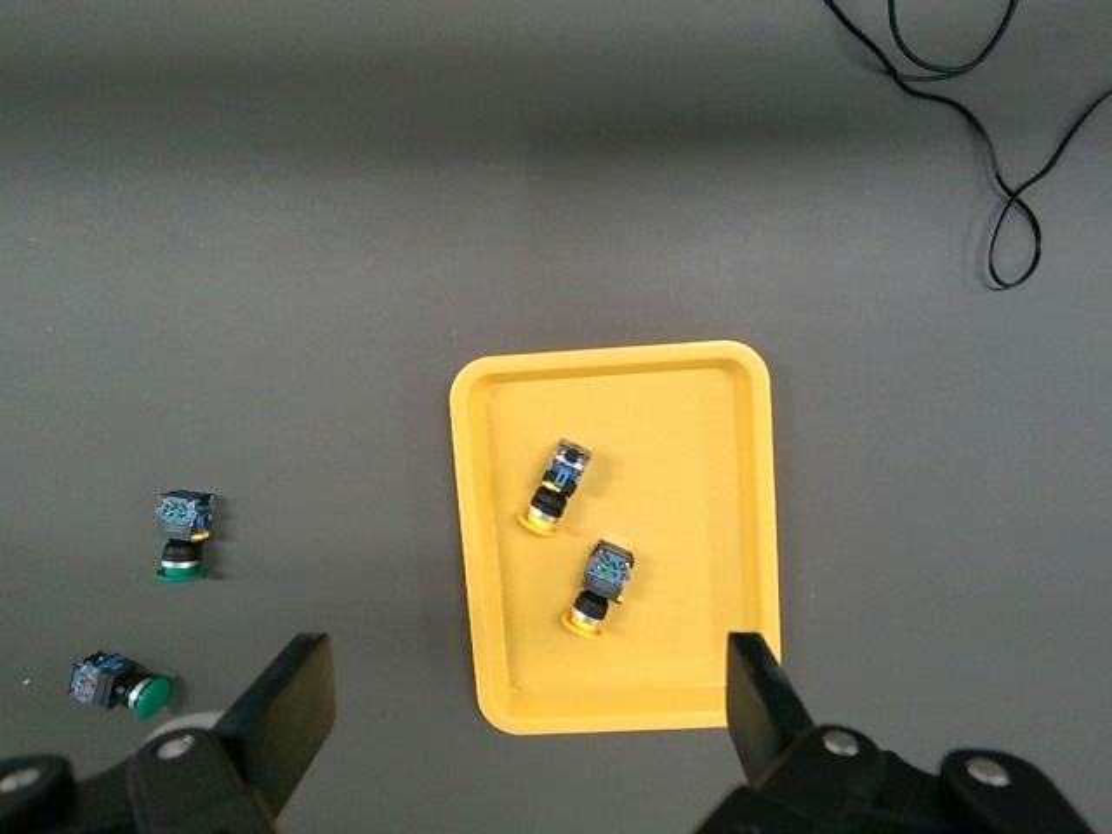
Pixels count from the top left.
* **the yellow tray at pixel <673, 417> real width (meters):** 0.265
* **measured depth of the yellow tray at pixel <673, 417> (meters):** 0.588
